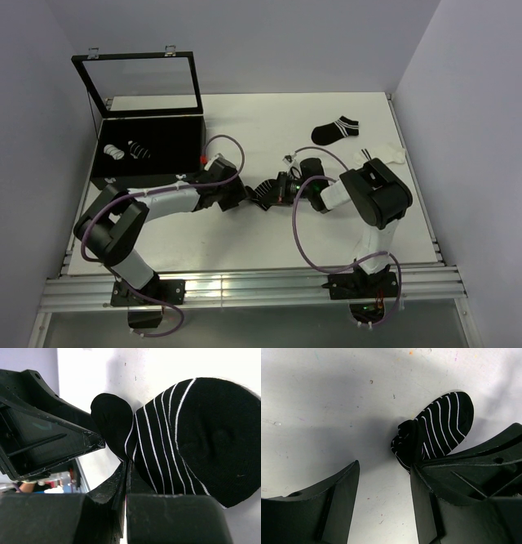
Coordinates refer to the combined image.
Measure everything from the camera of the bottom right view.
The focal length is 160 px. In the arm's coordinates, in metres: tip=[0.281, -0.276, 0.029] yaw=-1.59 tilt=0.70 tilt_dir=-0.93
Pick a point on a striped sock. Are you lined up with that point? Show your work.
Striped sock: at (440, 426)
Where the gripper would land if it went straight down: (374, 456)
Error right in the picture ≈ 0.082 m
Error up in the picture ≈ 0.021 m
Picture right, in the arm's axes = (cos(yaw), sin(yaw)) = (cos(-1.59), sin(-1.59)) = (-0.019, -1.000)
Picture up, in the arm's axes = (-sin(yaw), cos(yaw)) = (1.000, -0.019)
Move = error right * picture right + error up * picture up = 0.082 * (-0.019, -1.000) + 0.021 * (1.000, -0.019) = (0.019, -0.082) m
Goal = tip + move = (0.281, -0.276) + (0.019, -0.082) = (0.300, -0.358) m
Length of the move = sqrt(0.019^2 + (-0.082)^2) = 0.084 m
Lined up (within 0.02 m)? 0.084 >= 0.02, so no
